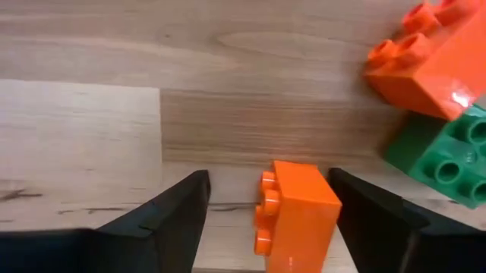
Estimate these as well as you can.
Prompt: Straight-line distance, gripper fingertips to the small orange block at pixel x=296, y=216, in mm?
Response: 34 mm, roughly.

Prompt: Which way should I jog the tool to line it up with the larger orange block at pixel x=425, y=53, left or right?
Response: Right, judging by the image.

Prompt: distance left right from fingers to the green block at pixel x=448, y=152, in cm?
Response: It comes to 6.0 cm right.

